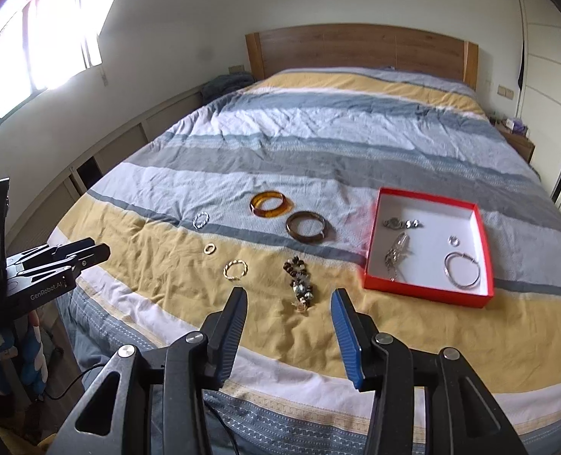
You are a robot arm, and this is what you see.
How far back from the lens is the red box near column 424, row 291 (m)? 0.262m
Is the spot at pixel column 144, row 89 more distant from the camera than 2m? no
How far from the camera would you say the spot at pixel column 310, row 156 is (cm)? 60.2cm
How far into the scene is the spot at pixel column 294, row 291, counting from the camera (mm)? 324mm
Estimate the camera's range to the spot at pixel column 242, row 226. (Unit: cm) 43.8cm
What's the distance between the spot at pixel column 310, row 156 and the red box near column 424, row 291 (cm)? 45.2cm
